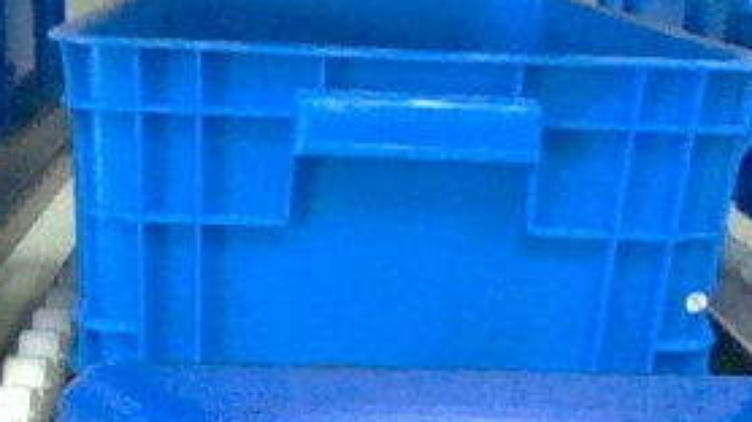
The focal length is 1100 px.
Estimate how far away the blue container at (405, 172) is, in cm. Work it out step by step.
Actual size ~ 29.0 cm
Endpoints: (77, 166), (734, 179)
Size in the image = sqrt((734 - 77)**2 + (179 - 166)**2) = 657 px
Depth = focal length * actual size / size in the image = 1100 * 29.0 / 657 = 48.6 cm
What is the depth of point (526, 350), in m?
0.51
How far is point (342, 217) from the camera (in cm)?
48.5
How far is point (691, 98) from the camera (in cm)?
46.2
